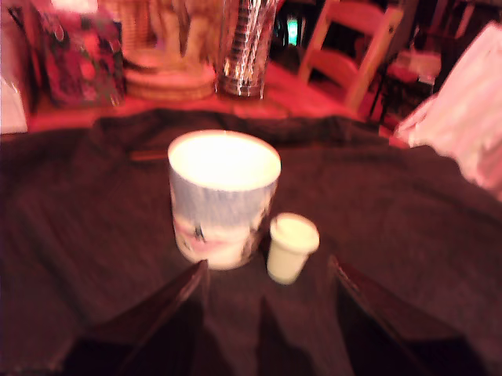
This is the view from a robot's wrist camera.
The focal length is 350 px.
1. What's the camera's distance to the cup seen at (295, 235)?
Approx. 9.9 inches
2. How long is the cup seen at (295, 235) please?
Approx. 2.0 inches
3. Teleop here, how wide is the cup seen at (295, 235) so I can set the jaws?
Approx. 1.3 inches
